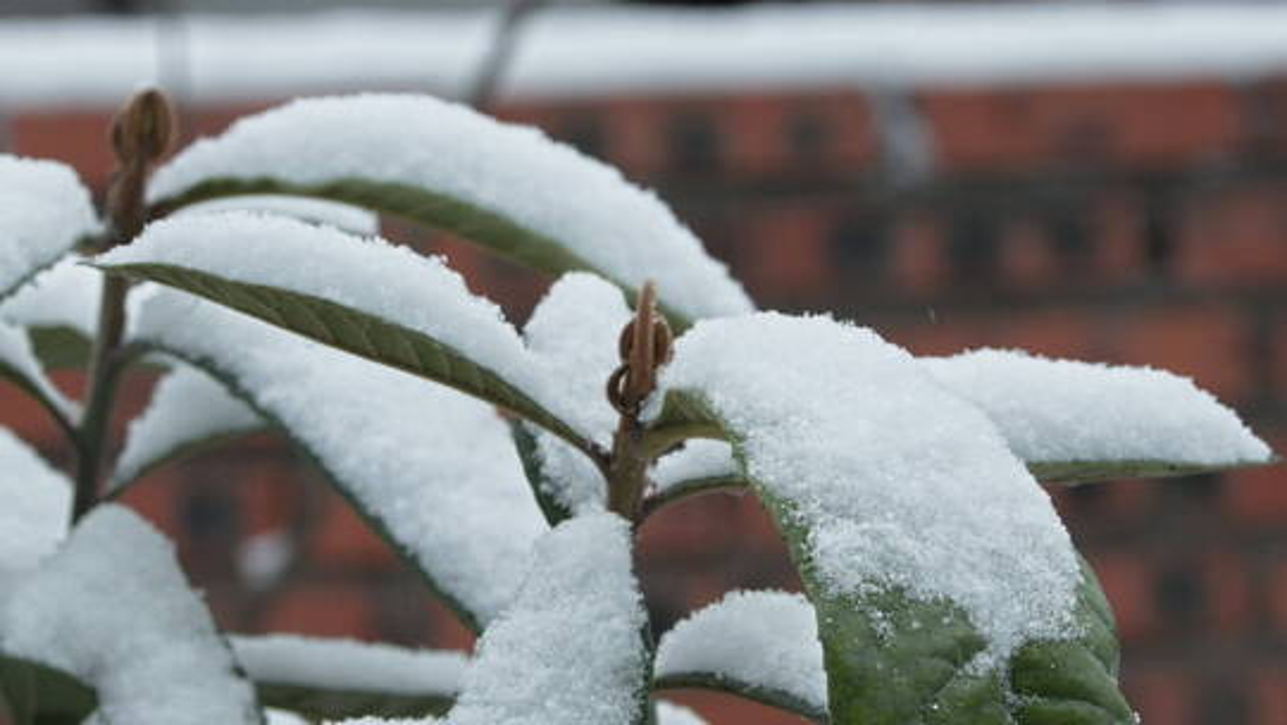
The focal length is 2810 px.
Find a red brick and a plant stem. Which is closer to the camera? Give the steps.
Red brick: at (1083, 125), depth ≈ 209.5 cm
Plant stem: at (125, 225), depth ≈ 83.5 cm
Comparison: 83.5 < 209.5
Closer to the camera: plant stem
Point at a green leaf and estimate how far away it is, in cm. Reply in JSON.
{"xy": [1047, 473], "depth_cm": 74.4}
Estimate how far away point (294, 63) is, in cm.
204.7
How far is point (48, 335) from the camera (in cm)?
90.6
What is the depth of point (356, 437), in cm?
82.3
